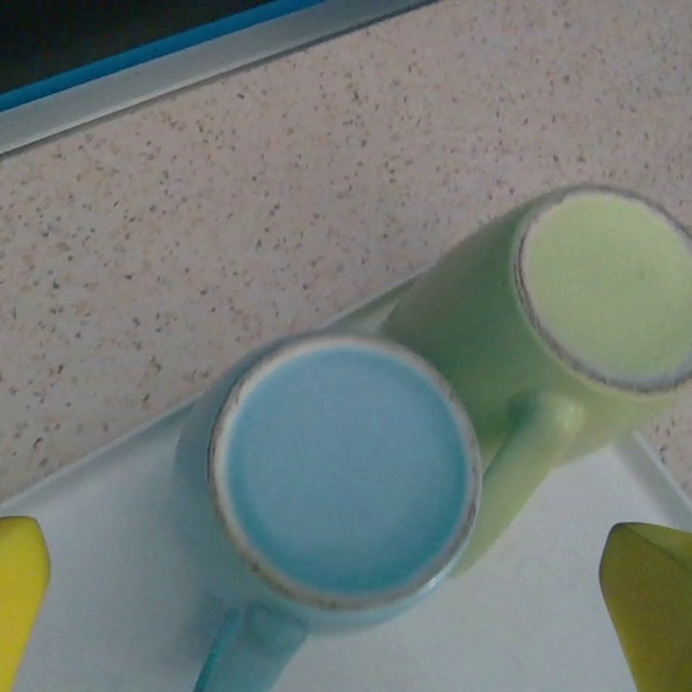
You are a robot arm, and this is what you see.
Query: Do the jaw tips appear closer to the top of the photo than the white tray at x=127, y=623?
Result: Yes.
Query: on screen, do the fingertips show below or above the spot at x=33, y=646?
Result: Above.
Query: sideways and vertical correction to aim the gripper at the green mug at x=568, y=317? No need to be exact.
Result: 6 cm to the right; 2 cm up.
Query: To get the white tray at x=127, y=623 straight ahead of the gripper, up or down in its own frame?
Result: Down.
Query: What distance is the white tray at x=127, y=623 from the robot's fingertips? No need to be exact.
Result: 13 cm.
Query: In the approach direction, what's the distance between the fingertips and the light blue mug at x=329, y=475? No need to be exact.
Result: 2 cm.
